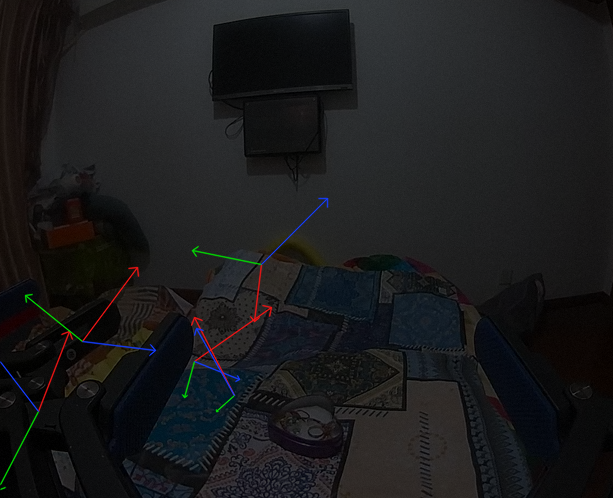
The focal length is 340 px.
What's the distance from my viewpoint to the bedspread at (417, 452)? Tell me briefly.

The depth of the bedspread at (417, 452) is 0.37 m.

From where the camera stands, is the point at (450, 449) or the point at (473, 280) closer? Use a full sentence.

Of the point at (450, 449) and the point at (473, 280), the shallower in depth is the point at (450, 449).

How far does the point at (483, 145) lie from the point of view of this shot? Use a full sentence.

Measured from the camera, the point at (483, 145) is 1.52 m away.

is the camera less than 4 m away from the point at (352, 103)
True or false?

true

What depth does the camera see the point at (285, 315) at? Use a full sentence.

The point at (285, 315) lies at roughly 0.89 m from the camera.

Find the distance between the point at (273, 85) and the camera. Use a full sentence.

The point at (273, 85) appears at a camera distance of 1.52 m.

